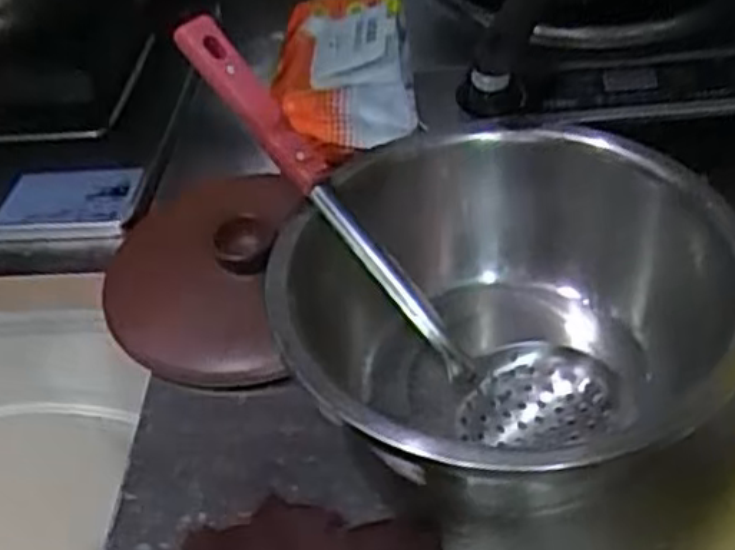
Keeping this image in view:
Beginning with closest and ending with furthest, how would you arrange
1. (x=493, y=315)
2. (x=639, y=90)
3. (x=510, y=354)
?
(x=510, y=354) → (x=493, y=315) → (x=639, y=90)

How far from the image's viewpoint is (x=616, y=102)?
0.704 metres

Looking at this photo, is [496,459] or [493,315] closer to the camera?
[496,459]

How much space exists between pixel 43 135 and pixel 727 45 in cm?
56.5

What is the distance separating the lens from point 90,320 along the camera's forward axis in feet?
2.402

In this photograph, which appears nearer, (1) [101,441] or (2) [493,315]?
(2) [493,315]

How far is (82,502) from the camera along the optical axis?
88.6 centimetres

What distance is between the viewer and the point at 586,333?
1.934ft

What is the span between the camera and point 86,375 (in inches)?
30.95

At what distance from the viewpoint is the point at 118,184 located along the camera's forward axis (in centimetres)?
74.2

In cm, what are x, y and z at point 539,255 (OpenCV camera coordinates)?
(11.8, -1.3, 63.3)

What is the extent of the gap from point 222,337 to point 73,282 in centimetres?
13.7

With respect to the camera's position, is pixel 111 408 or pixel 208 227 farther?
pixel 111 408

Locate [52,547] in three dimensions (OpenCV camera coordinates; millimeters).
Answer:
(-293, 256, 913)

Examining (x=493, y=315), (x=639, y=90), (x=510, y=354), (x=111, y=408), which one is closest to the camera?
(x=510, y=354)

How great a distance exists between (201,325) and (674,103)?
1.260 ft

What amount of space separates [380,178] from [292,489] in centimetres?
21.8

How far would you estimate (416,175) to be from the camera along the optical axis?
25.22 inches

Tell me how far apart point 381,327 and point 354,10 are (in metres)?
0.374

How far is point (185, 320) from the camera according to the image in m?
0.640

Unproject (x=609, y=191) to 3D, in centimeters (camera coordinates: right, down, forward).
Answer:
(15.5, -5.4, 58.6)

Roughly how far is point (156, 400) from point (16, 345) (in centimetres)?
21.3

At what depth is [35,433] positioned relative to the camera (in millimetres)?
838
